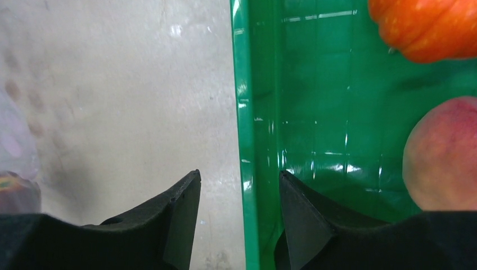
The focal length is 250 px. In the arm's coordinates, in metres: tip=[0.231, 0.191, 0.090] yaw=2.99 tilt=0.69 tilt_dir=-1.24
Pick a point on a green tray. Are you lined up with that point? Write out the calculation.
Green tray: at (335, 98)
Spot straight below the gripper: (250, 171)
Offset right in the image ≈ 0.050 m
Offset up in the image ≈ 0.047 m
Image right, in the arm's axes = (cos(yaw), sin(yaw)) = (cos(2.99), sin(2.99)) = (-0.989, 0.151)
Image up, in the arm's axes = (-sin(yaw), cos(yaw)) = (-0.151, -0.989)
Move = offset right × image right + offset up × image up = 0.050 × (-0.989, 0.151) + 0.047 × (-0.151, -0.989) = (-0.057, -0.039) m
Goal = tip + move = (0.231, 0.191) + (-0.057, -0.039) = (0.174, 0.152) m
Distance to move = √((-0.057)² + (-0.039)²) = 0.069 m
Lined up (within 0.02 m)? 0.069 ≥ 0.02, so no
